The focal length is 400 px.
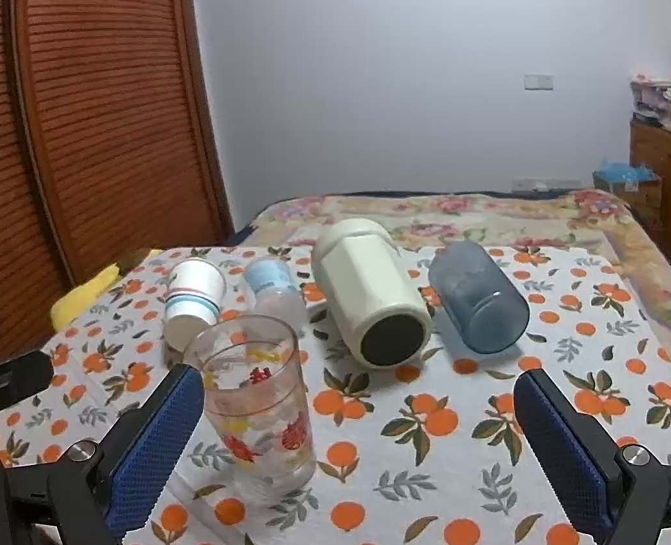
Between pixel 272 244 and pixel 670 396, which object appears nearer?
pixel 670 396

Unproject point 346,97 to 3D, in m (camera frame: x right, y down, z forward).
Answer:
(0.054, -0.989, 2.097)

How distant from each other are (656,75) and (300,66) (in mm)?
2130

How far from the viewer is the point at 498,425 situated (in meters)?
0.253

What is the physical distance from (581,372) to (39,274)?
1.039m

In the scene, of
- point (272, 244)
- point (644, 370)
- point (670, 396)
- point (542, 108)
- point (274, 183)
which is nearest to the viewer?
point (670, 396)

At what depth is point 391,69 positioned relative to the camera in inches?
77.27

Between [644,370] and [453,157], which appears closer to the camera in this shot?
[644,370]

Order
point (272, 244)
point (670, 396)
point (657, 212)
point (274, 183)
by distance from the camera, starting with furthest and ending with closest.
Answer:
1. point (274, 183)
2. point (657, 212)
3. point (272, 244)
4. point (670, 396)

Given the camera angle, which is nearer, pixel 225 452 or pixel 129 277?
pixel 225 452

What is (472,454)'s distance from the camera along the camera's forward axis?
0.237 m

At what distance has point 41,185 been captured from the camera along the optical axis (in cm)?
72.5

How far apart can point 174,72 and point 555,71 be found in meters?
1.891

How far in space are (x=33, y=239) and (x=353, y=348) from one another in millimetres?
863

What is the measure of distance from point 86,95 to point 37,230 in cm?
37.5

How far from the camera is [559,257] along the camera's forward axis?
44.5 centimetres

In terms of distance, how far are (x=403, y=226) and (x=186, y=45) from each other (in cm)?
101.7

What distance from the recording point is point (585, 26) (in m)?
1.541

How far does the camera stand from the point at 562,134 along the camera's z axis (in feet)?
6.190

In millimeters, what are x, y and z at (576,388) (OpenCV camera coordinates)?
(189, 94, 264)

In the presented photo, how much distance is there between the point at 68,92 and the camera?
30.10 inches

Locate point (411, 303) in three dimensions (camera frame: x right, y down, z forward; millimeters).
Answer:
(57, 23, 298)

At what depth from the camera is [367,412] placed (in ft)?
0.944
